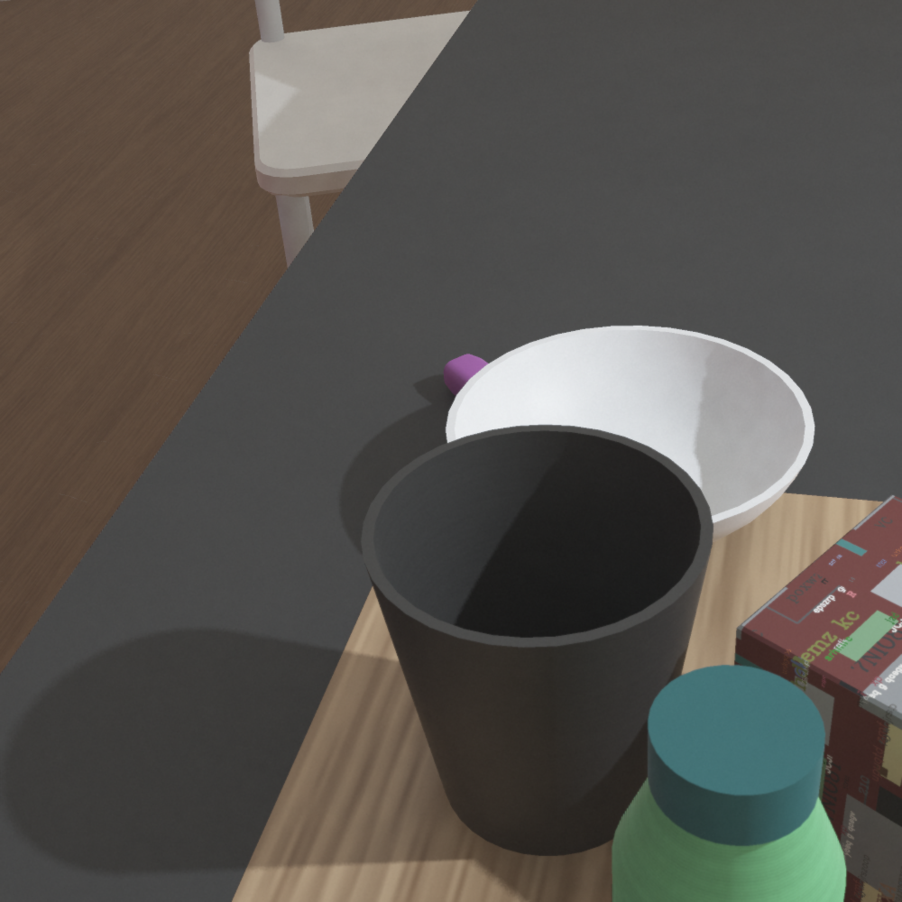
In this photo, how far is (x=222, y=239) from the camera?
2236mm

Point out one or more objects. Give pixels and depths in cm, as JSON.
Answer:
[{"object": "cup", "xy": [537, 571], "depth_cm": 38.1}]

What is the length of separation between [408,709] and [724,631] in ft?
0.331

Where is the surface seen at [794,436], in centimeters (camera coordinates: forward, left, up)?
(45.4, -11.5, 0.5)

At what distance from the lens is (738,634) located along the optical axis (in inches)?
12.51

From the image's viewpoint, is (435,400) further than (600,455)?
Yes

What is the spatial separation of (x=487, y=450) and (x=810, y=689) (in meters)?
0.105

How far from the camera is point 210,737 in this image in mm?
400

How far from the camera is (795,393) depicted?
1.515 ft

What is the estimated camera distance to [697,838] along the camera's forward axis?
0.234 metres

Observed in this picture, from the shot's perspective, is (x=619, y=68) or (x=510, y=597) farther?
(x=619, y=68)

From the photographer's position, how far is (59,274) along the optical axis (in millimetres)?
2179

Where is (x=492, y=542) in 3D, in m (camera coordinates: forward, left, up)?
(0.375, -0.012, -0.025)

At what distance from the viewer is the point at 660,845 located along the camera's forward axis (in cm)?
24.0

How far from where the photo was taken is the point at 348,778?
38.3cm

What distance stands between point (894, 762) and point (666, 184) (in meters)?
0.433

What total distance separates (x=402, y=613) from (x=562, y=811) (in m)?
0.074

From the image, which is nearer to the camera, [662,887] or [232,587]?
[662,887]
